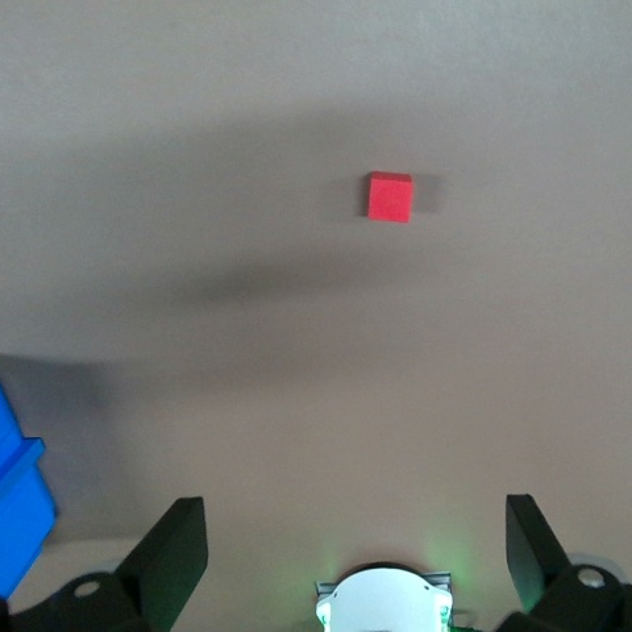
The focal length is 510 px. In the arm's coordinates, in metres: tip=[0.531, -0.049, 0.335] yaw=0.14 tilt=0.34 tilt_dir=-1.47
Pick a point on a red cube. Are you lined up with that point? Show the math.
Red cube: at (391, 190)
Going straight down, the gripper lands at: (379, 220)
Error right in the picture ≈ 0.012 m
Error up in the picture ≈ 0.033 m
Picture right, in the arm's axes = (cos(yaw), sin(yaw)) = (cos(0.14), sin(0.14)) = (0.990, 0.140)
Picture up, in the arm's axes = (-sin(yaw), cos(yaw)) = (-0.140, 0.990)
Move = error right · picture right + error up · picture up = 0.012 · (0.990, 0.140) + 0.033 · (-0.140, 0.990) = (0.007, 0.034) m
Target = tip + move = (0.531, -0.049) + (0.007, 0.034) = (0.538, -0.015) m
Distance to move = √(0.007² + 0.034²) = 0.035 m
Lined up (within 0.02 m)? 0.035 ≥ 0.02, so no
